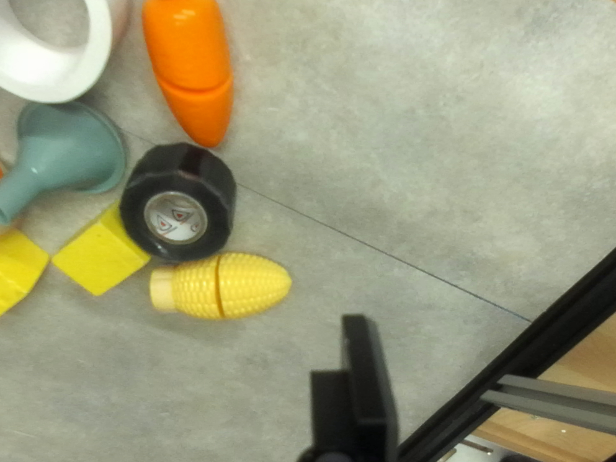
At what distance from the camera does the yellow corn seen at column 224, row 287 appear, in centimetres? 36.2 centimetres.
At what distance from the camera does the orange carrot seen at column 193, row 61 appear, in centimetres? 27.9 centimetres.
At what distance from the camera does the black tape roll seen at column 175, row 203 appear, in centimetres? 32.9 centimetres.
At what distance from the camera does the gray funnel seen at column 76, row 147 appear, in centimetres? 32.2 centimetres.
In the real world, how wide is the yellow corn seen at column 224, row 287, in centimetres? Around 3.7 centimetres, I'd say.
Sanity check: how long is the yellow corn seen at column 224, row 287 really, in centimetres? That's around 7.9 centimetres.
